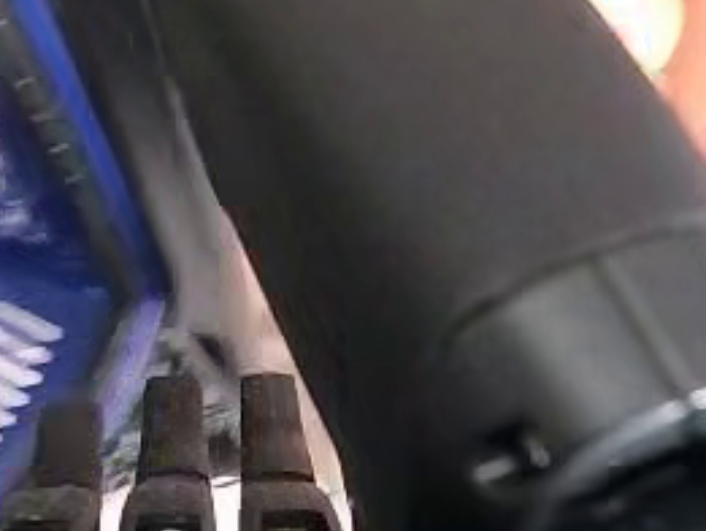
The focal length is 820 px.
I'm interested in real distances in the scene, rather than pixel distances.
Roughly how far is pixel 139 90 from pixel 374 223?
367 millimetres

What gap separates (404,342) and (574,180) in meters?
0.016

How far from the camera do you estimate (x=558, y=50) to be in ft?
0.220

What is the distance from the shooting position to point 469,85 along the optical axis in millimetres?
64

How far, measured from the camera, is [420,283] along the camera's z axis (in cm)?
5.9

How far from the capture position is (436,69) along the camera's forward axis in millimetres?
65

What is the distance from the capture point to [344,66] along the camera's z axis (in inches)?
2.62

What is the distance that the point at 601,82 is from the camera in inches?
2.61

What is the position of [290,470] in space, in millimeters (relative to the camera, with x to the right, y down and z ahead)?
(-10, 32, 126)

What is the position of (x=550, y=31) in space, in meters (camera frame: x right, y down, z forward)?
(0.015, -0.018, 0.068)

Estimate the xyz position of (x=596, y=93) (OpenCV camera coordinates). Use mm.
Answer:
(18, -13, 65)

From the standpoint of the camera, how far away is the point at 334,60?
0.067 metres

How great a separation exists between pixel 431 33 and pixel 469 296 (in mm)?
22

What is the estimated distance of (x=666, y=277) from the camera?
0.057m

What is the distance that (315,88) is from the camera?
67mm

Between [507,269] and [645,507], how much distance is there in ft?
0.069
